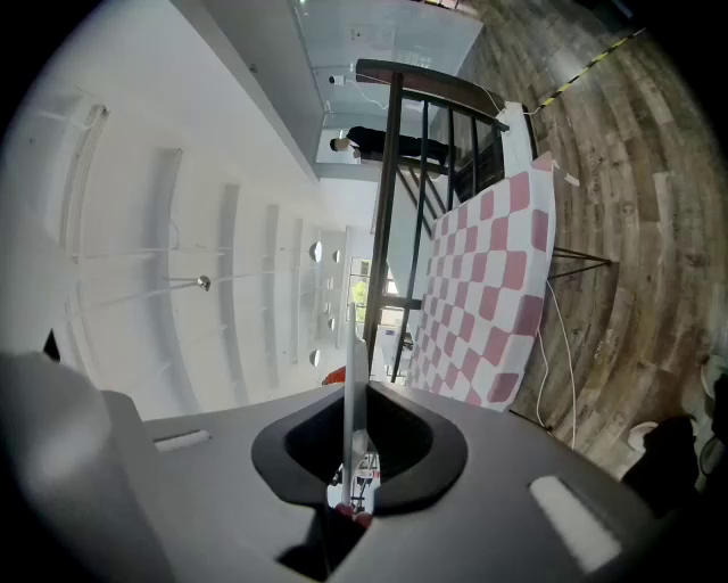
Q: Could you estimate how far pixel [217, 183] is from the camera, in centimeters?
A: 213.7 cm
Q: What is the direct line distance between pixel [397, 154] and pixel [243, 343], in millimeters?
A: 4330 mm
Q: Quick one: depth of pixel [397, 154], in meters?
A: 0.826 m
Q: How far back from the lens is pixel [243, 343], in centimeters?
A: 339.1 cm
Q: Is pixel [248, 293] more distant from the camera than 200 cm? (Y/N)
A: Y
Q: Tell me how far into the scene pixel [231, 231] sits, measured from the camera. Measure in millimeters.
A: 2640 mm
